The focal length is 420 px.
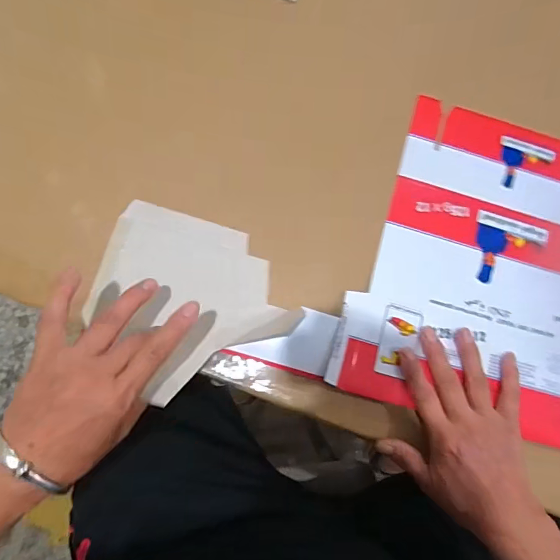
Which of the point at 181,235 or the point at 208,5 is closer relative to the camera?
the point at 181,235

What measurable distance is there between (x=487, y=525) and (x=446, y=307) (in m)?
0.18

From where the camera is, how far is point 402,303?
374 millimetres

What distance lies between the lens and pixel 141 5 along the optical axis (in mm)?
472

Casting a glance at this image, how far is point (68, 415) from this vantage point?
275 millimetres

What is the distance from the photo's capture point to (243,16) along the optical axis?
51.1cm

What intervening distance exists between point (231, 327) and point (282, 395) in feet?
0.24

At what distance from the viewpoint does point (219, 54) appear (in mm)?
516

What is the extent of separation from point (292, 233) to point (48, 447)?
34.9 cm

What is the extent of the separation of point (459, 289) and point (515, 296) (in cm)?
5.4

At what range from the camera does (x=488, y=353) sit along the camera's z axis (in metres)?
0.36

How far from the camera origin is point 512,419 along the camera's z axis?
1.071 ft

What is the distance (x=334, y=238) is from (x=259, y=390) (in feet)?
0.79

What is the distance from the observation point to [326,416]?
357 mm

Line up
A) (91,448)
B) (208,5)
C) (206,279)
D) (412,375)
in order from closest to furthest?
1. (91,448)
2. (412,375)
3. (206,279)
4. (208,5)

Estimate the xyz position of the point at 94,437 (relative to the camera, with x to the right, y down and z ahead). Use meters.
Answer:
(-0.118, 0.105, 0.277)

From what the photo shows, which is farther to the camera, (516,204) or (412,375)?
(516,204)

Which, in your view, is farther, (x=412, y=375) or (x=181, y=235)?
(x=181, y=235)

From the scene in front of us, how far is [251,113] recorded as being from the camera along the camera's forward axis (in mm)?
535

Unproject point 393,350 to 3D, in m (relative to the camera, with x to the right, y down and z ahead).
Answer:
(0.103, 0.065, 0.359)

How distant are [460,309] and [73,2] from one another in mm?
456

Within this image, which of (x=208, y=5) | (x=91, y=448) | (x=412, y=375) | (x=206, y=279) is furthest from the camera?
(x=208, y=5)

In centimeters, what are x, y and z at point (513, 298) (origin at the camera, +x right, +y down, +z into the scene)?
(22.2, 2.0, 37.7)
